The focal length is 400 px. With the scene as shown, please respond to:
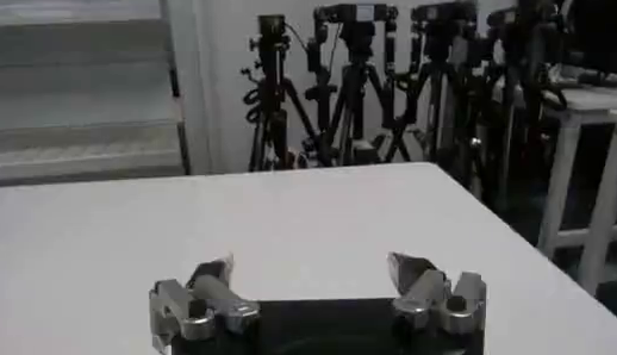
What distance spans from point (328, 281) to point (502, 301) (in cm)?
15.9

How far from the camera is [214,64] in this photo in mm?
1508

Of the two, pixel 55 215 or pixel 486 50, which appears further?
pixel 486 50

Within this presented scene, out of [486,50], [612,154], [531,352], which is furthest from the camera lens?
[486,50]

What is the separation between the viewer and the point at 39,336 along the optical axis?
329mm

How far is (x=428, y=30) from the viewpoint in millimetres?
1242

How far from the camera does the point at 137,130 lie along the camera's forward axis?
4.142 ft

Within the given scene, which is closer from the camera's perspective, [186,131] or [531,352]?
[531,352]

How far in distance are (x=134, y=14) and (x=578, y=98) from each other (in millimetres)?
1327

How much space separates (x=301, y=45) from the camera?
1568 millimetres

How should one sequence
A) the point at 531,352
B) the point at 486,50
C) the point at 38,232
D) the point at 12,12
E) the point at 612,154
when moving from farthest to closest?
the point at 486,50
the point at 612,154
the point at 12,12
the point at 38,232
the point at 531,352

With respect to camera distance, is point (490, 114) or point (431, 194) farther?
point (490, 114)

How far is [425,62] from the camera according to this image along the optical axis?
1391mm

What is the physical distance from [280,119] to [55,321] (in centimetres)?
79.0

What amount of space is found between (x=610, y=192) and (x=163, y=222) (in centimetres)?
115.3

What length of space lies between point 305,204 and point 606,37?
1.29 m

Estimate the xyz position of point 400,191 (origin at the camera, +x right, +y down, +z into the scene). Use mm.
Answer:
(138, 21, 593)

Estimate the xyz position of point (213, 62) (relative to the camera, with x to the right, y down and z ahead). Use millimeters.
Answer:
(-361, -436, 1501)

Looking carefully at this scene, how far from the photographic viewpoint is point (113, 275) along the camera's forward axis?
1.345 feet

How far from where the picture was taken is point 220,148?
1598 mm

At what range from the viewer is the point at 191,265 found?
425mm

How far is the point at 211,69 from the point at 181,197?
1011mm

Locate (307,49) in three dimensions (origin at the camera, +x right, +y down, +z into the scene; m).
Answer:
(-0.003, -0.367, 1.139)
